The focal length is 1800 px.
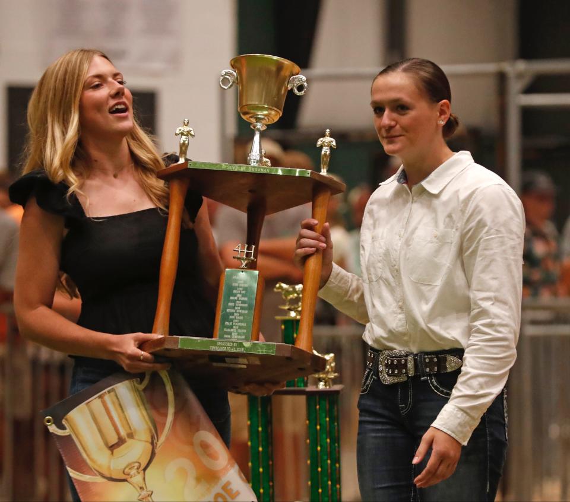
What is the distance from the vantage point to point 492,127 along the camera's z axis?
62.6 feet

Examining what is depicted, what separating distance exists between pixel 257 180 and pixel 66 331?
60cm

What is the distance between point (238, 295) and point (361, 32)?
1642 centimetres

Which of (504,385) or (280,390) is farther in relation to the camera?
(280,390)

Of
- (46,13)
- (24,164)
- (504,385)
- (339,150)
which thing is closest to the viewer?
(504,385)

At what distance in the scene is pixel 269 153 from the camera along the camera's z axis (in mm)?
8484

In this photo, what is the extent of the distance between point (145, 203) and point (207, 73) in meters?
7.54

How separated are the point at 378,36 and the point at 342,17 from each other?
1.52ft

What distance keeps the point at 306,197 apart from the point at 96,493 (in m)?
0.98

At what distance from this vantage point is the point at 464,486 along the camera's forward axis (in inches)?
165

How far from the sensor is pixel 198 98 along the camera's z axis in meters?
12.0

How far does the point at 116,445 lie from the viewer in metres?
4.32

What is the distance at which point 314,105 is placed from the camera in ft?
68.3

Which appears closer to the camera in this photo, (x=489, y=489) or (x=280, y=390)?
(x=489, y=489)

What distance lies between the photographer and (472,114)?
1950cm

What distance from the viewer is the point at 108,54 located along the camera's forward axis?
38.9ft

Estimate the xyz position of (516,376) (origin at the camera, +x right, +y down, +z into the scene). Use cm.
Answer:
(110, 60, 857)

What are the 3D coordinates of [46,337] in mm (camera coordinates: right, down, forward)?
(-590, 214, 4453)

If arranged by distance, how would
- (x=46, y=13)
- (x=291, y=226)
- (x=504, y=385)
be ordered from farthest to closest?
(x=46, y=13), (x=291, y=226), (x=504, y=385)

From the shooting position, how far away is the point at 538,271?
955cm

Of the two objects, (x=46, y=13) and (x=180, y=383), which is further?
(x=46, y=13)

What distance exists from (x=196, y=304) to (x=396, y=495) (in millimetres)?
747

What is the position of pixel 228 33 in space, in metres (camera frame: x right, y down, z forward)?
(-0.38, -1.47, 12.17)
